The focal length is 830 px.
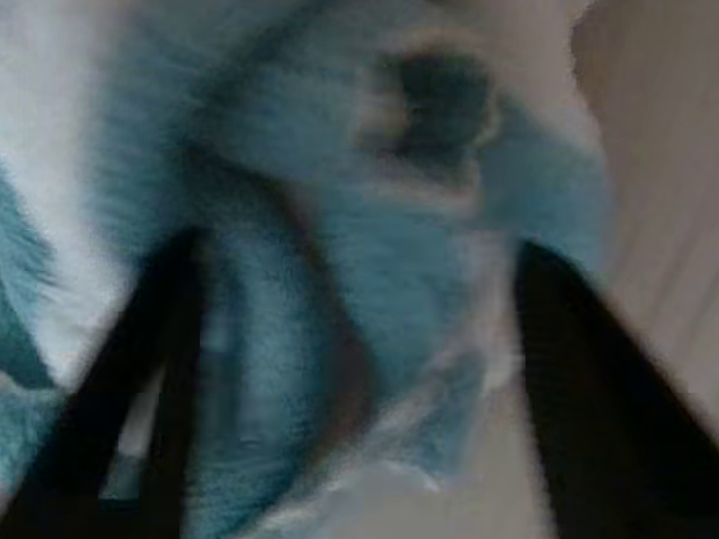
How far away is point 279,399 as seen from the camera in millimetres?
139

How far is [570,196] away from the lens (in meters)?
0.141

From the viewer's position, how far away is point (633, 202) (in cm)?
21.0

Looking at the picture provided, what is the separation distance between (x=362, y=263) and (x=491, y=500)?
4.21 inches

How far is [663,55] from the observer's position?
0.688ft

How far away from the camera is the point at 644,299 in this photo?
0.210 meters

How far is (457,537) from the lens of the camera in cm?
22.0

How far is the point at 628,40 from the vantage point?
211 millimetres

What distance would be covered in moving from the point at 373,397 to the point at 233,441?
0.084 feet

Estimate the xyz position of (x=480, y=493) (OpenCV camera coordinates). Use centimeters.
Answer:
(3.1, 5.9, 21.8)

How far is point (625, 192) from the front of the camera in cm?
21.1

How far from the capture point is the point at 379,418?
0.464 ft

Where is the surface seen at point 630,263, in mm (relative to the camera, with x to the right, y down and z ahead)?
(66, -1, 210)

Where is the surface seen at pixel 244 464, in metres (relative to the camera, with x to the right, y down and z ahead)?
(-0.020, 0.034, 0.142)
